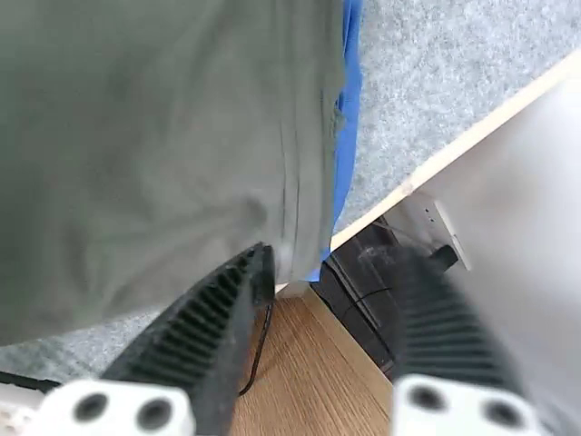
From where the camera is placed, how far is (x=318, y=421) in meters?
0.297

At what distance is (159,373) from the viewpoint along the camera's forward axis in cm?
8.1

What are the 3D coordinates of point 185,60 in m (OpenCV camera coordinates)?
(-0.050, -0.076, 0.207)

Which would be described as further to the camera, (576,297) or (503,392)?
(576,297)

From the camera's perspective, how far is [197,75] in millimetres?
211

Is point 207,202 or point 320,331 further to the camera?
point 320,331

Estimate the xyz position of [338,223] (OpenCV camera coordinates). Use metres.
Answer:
(0.033, 0.007, 0.258)

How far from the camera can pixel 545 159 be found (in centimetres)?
46.4

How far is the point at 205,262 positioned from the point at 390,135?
0.447ft

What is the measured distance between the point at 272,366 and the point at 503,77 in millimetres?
288

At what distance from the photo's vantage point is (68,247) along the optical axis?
0.217 meters

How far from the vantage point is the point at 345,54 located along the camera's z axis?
223 millimetres

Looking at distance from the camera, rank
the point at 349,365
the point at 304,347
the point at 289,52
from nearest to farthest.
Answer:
the point at 289,52 → the point at 349,365 → the point at 304,347

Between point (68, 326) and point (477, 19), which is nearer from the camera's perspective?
point (68, 326)

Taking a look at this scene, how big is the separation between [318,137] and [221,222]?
7.0 cm

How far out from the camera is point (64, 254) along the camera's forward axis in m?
0.217

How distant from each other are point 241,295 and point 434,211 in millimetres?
704

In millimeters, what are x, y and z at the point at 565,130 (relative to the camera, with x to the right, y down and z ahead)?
(285, -83, 420)

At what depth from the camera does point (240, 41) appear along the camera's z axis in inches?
8.31

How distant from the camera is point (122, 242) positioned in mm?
222

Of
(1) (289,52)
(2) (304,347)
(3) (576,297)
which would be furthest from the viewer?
(3) (576,297)

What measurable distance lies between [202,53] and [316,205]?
10.0cm
